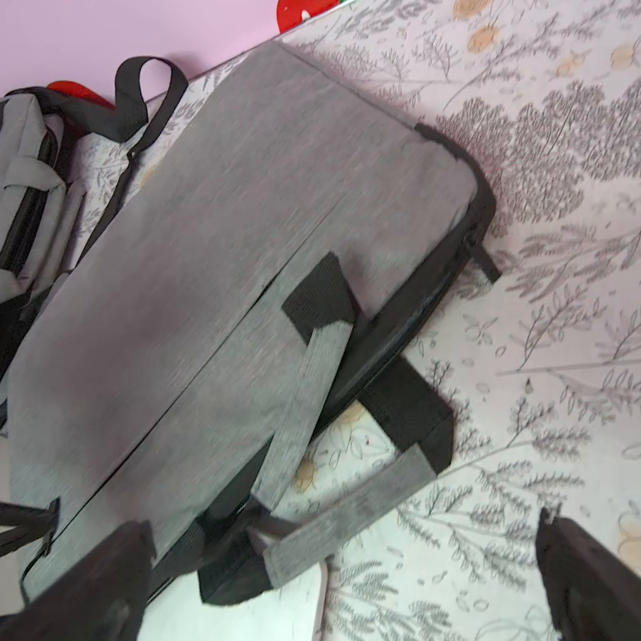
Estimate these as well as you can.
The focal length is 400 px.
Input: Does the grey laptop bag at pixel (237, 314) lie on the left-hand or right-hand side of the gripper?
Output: The grey laptop bag at pixel (237, 314) lies to the gripper's left.
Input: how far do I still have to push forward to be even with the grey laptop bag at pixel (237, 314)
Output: The forward offset of the grey laptop bag at pixel (237, 314) from the gripper's fingertips along the tool axis is 18.2 cm.
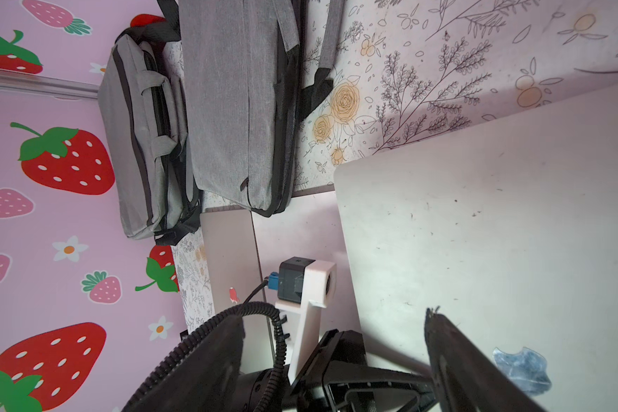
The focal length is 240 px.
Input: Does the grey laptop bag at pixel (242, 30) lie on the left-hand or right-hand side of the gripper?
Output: The grey laptop bag at pixel (242, 30) lies to the gripper's left.
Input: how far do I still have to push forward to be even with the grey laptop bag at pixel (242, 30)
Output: The forward offset of the grey laptop bag at pixel (242, 30) from the gripper's fingertips along the tool axis is 29.4 cm.
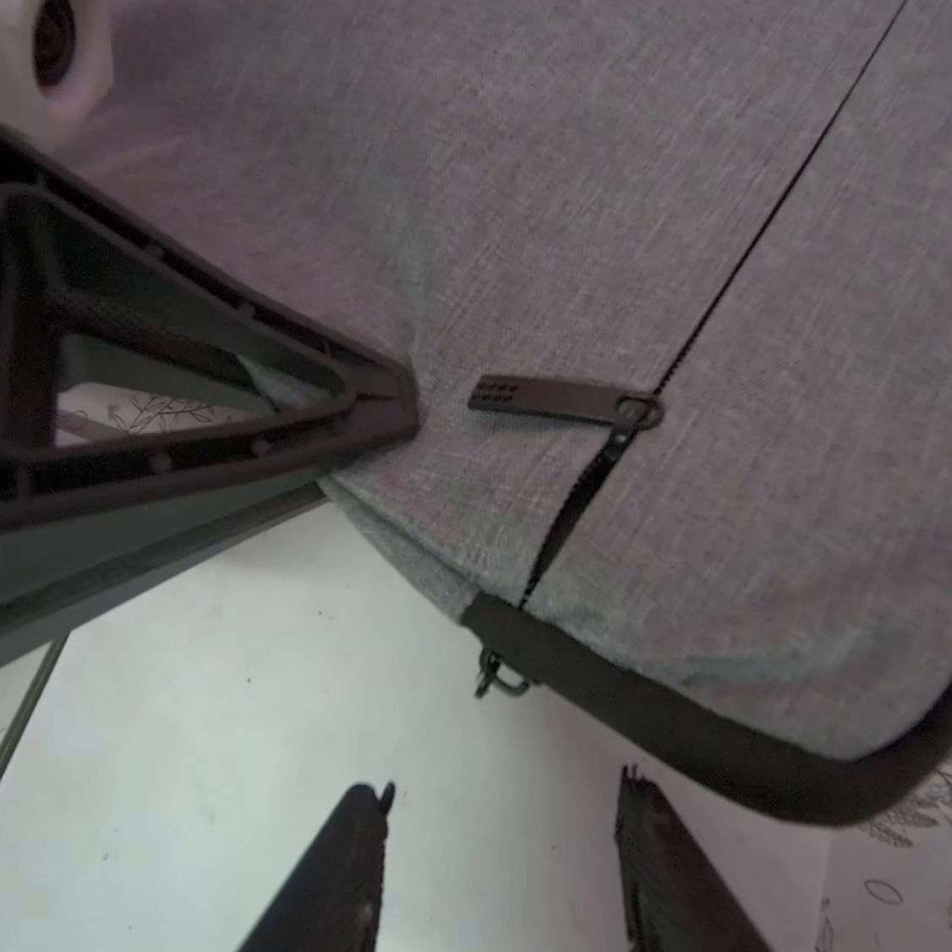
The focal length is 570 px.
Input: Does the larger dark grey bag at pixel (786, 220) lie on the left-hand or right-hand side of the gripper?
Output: The larger dark grey bag lies to the gripper's right.
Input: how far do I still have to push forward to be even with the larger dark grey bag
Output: The forward offset of the larger dark grey bag from the gripper's fingertips along the tool axis is 5.6 cm.
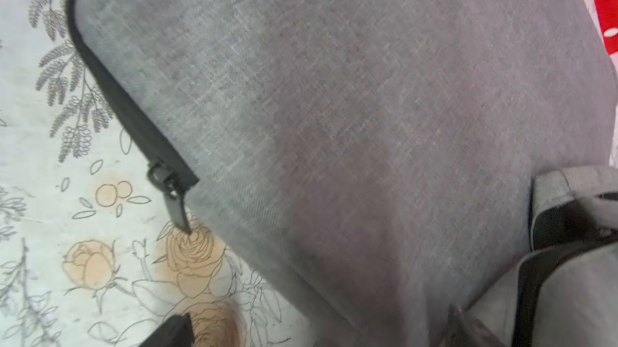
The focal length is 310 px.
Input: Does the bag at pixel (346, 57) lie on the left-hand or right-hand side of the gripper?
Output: The bag at pixel (346, 57) lies to the gripper's right.
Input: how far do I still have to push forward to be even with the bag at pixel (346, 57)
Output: The forward offset of the bag at pixel (346, 57) from the gripper's fingertips along the tool axis is 7.2 cm.
